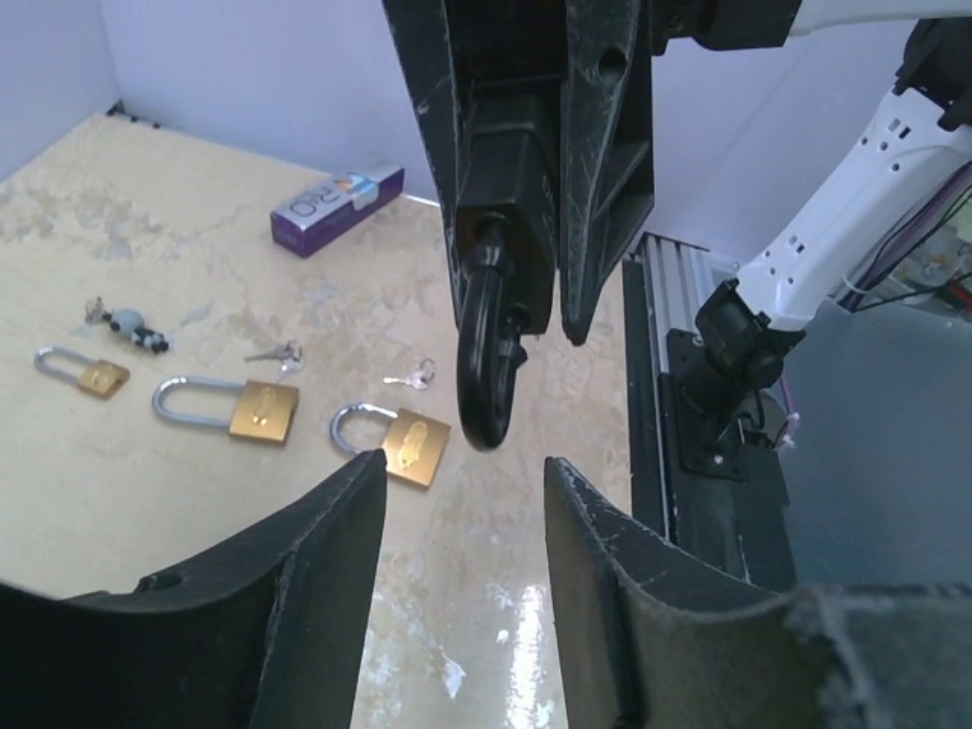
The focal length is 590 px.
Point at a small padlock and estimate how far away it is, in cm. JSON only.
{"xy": [265, 403], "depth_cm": 50.8}
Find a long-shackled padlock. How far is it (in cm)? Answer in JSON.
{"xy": [102, 378], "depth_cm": 49.2}
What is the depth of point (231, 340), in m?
0.559
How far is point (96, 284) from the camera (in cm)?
56.5
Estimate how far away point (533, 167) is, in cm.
17.0
